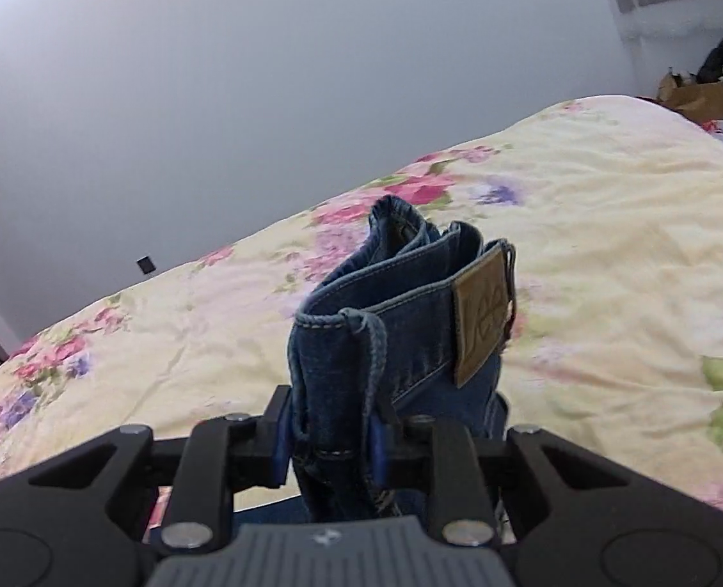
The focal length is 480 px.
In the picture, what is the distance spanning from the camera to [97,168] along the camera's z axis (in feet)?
6.56

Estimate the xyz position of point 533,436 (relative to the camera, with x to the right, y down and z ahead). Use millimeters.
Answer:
(35, 29, 90)

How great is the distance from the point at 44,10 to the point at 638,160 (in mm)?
2397

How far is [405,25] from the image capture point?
1700mm

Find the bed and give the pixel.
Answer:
(623, 211)

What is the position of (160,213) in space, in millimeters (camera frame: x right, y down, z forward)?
(-953, -381, 2121)

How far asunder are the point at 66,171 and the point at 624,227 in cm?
238.0

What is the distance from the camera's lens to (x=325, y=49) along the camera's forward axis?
1750 mm

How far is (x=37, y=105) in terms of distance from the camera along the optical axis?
5.975 feet

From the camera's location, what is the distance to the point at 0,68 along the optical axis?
1.70m

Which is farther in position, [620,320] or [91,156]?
[91,156]

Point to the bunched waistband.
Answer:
[399,320]

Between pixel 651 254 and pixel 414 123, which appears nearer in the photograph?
pixel 651 254

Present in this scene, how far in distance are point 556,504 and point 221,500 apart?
51mm

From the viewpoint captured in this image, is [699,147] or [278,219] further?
[278,219]

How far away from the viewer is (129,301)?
1016 mm

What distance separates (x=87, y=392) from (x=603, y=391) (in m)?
0.78

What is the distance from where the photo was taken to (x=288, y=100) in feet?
6.09

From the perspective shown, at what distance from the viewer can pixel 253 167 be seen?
2.00 meters
